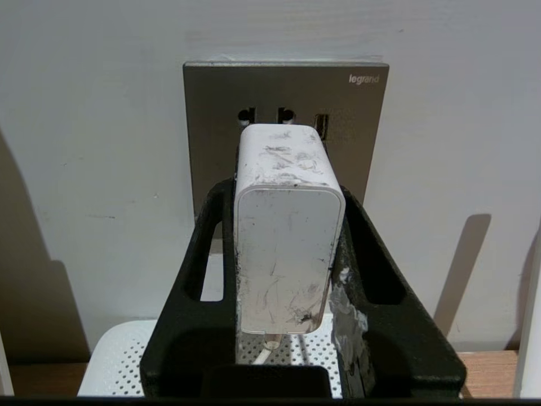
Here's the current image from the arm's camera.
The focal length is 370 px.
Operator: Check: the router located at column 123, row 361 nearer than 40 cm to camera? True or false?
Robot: true
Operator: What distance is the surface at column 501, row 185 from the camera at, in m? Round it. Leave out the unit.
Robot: 0.20
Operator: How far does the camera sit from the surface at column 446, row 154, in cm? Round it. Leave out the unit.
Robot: 19
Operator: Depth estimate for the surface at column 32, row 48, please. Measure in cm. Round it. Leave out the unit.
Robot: 15
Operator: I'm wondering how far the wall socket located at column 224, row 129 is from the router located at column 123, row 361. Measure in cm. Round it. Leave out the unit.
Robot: 14
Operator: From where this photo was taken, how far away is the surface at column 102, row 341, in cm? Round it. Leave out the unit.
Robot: 21
